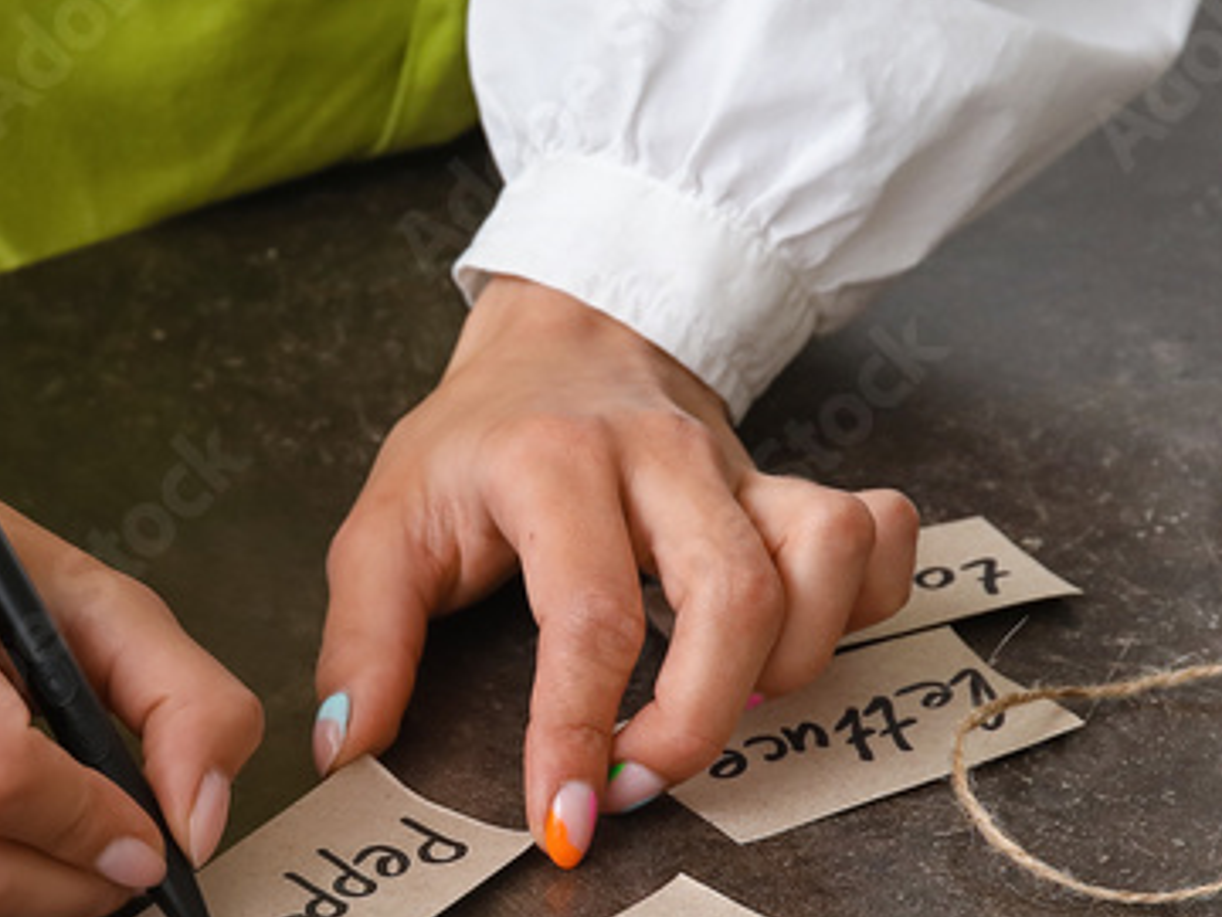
Quick one: depth of the shirt cuff at (650,270), in m? Return JSON.
=> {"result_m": 0.935}
